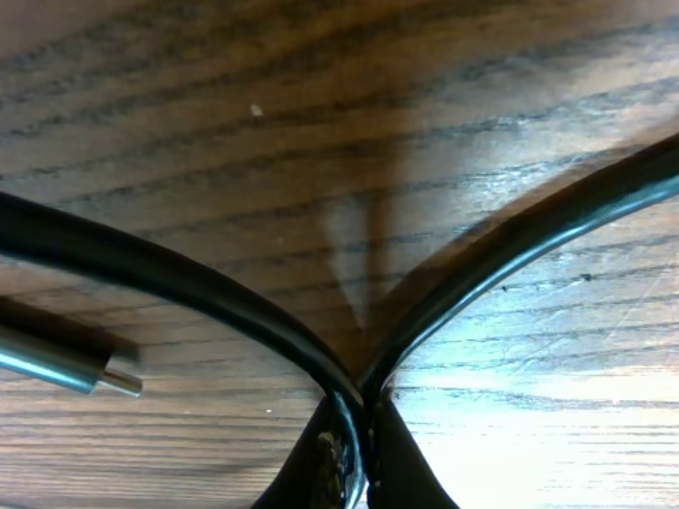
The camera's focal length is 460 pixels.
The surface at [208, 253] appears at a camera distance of 0.069 meters.
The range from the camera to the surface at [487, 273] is 0.064 meters.
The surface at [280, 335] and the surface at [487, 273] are 0.033 meters apart.
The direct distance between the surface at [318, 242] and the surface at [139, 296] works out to 0.034 meters.
